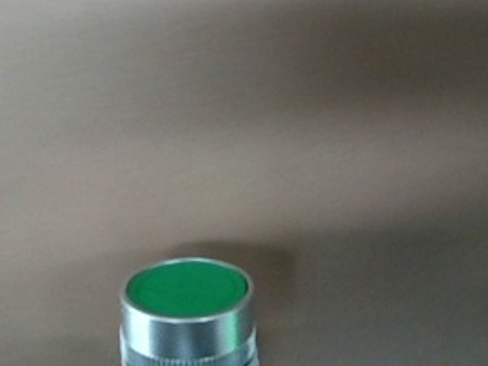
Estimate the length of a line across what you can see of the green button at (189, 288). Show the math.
Physical span ≈ 2.5 cm
Edge pixels: (126, 288), (247, 288)
Span in the image = 247 − 126 = 121 px
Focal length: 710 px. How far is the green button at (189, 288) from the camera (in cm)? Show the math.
Depth = focal length × physical span / span in the image = 710 × 2.5 / 121 = 14.7 cm
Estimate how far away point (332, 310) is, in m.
0.173
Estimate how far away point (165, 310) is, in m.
0.139
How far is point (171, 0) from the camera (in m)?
0.151
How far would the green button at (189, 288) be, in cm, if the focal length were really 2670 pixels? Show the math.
Depth = focal length × physical span / span in the image = 2670 × 2.5 / 121 = 55.2 cm
